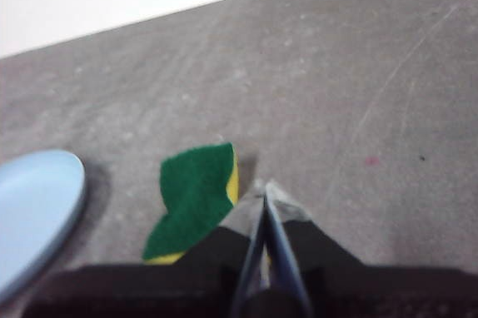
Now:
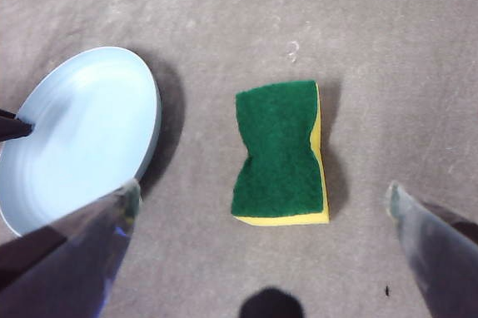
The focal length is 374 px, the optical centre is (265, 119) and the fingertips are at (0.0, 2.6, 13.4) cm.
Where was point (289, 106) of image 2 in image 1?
[208, 162]
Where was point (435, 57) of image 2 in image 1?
[329, 131]
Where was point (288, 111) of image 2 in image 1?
[207, 165]
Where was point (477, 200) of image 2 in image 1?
[374, 221]
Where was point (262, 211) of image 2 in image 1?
[174, 246]
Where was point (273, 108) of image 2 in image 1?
[194, 165]
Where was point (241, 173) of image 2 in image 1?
[158, 225]
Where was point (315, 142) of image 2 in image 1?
[231, 193]
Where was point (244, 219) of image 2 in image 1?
[155, 261]
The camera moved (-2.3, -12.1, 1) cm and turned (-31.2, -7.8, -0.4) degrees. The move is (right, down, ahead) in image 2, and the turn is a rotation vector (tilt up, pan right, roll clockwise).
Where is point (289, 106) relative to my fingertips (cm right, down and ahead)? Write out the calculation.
Same point in image 1: (208, 162)
Lens distortion: small
Corrected for the turn = (208, 162) rotated by (31.2, 7.8, 0.4) degrees = (258, -52)
Parallax in y = -52 - 106 = -158 px
Pixels from centre = -52 - 119 = -171 px
Depth = (focal length · move down - pixels from centre · move ahead) / parallax = (374 · (-12.1) - (-171) · 1) / (-158) = (-4525.4 - (-171)) / (-158) = -4354.4 / (-158) = 27.6 cm
Right of the camera = (x - centre x) · depth / focal length = (289 - 265) · 27.6 / 374 = 1.8 cm
Down from the camera = (y - centre y) · depth / focal length = (106 - 119) · 27.6 / 374 = -1.0 cm
Offset = (right, down, depth) - fingertips = (1.8, -1.0, 27.6) - (0.0, 2.6, 13.4) = (1.8, -3.6, 14.2) cm
Would closing now pinch that exact spot? no
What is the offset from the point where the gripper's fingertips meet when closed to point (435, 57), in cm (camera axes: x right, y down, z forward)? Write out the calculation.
Same point in image 1: (329, 131)
Lens distortion: small
Corrected for the turn = (329, 131) rotated by (31.2, 7.8, 0.4) degrees = (399, -95)
Parallax in y = -95 - 57 = -152 px
Pixels from centre = -95 - 119 = -214 px
Depth = (focal length · move down - pixels from centre · move ahead) / parallax = (374 · (-12.1) - (-214) · 1) / (-152) = (-4525.4 - (-214)) / (-152) = -4311.4 / (-152) = 28.4 cm
Right of the camera = (x - centre x) · depth / focal length = (435 - 265) · 28.4 / 374 = 12.9 cm
Down from the camera = (y - centre y) · depth / focal length = (57 - 119) · 28.4 / 374 = -4.7 cm
Offset = (right, down, depth) - fingertips = (12.9, -4.7, 28.4) - (0.0, 2.6, 13.4) = (12.9, -7.3, 15.0) cm
Would closing now pinch that exact spot? no
